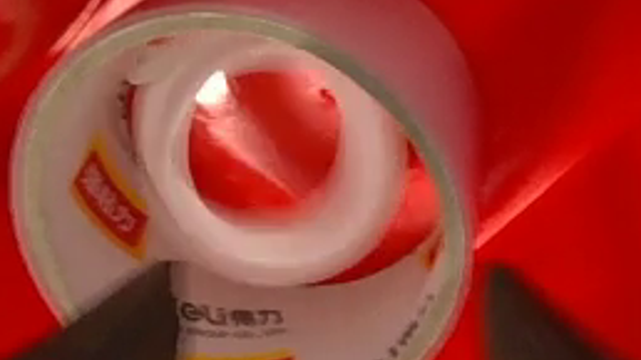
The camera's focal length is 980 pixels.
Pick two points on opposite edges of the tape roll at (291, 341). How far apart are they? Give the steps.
Physical size: about 8.1 cm
Edges: (13, 187), (473, 187)
Size in the image = 473 - 13 = 460 px
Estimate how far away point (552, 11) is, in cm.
18.8
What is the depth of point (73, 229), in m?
0.188
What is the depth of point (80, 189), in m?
0.191
